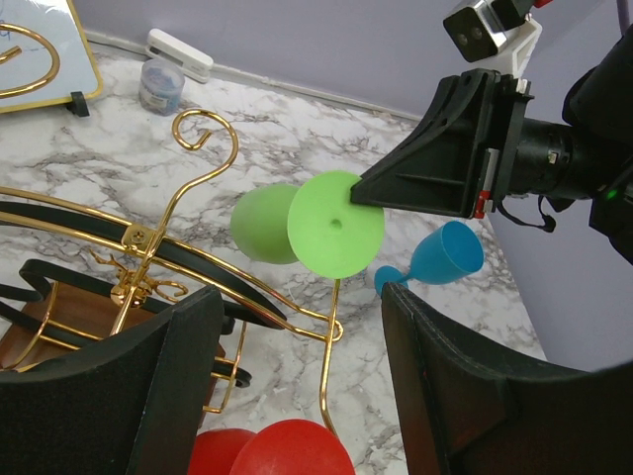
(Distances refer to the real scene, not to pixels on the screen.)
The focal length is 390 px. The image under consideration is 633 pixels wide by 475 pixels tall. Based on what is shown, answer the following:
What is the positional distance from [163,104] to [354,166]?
359mm

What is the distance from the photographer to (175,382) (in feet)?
0.323

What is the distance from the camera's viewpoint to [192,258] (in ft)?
0.695

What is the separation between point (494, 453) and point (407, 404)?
48 mm

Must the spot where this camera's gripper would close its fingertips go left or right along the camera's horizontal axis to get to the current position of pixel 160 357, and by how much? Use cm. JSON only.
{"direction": "left", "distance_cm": 3.0}

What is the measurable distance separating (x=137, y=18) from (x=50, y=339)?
0.492 meters

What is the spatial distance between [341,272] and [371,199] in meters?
0.055

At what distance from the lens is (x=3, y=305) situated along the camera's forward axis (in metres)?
0.337

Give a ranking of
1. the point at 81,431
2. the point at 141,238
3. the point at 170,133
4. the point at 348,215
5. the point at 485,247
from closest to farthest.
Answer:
the point at 81,431 < the point at 141,238 < the point at 348,215 < the point at 170,133 < the point at 485,247

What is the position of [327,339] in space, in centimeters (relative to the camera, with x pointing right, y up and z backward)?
(0.5, -6.5, -26.1)

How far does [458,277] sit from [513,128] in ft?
1.070

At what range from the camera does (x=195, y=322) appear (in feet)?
0.373

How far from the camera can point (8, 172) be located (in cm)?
44.7

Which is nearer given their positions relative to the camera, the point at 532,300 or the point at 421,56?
the point at 421,56

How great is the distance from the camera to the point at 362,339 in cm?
59.7

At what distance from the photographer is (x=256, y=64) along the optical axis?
721 mm

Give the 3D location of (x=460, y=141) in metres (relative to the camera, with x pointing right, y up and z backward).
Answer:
(0.099, 0.072, -0.272)

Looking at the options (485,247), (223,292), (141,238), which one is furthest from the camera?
(485,247)

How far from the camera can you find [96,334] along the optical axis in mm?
408

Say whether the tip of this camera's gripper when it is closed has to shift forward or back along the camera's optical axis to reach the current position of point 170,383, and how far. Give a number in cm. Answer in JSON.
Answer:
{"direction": "back", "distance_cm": 5.4}

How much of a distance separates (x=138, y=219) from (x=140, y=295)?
31.3 cm

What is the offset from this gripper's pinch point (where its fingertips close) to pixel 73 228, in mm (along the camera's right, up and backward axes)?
(-115, 26, -41)

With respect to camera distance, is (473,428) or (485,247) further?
(485,247)

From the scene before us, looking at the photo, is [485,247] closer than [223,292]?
No

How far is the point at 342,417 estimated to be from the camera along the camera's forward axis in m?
0.528

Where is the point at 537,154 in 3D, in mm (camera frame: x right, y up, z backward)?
(155, 63, -274)

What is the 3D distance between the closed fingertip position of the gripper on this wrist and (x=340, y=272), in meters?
0.118
